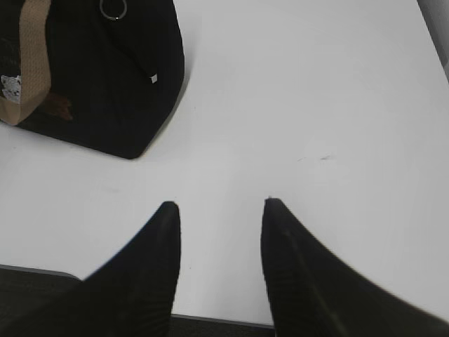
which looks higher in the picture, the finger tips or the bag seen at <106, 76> the bag seen at <106, 76>
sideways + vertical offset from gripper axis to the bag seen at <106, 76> left by 10.2 cm, then up by 0.8 cm
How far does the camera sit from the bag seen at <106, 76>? around 31.5 cm
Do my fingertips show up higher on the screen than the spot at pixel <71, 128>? no
